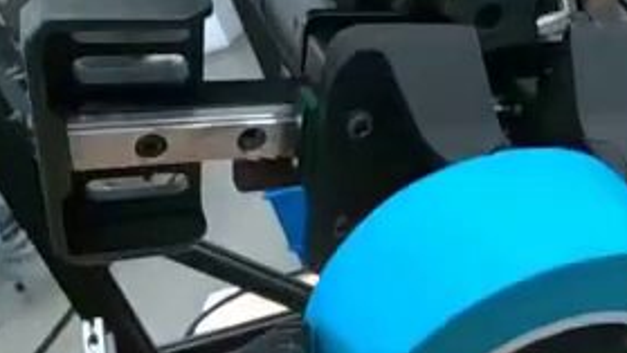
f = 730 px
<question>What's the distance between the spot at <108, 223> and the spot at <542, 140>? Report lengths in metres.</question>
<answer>0.096 metres.</answer>
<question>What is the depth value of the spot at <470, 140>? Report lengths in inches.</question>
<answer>5.2 inches.</answer>
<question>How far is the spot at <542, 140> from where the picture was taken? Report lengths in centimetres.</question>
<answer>15.6 centimetres.</answer>
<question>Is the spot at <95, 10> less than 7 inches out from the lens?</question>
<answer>Yes.</answer>
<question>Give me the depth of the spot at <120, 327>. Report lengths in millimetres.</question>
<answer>667 millimetres.</answer>
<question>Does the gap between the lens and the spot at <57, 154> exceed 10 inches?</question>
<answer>No.</answer>
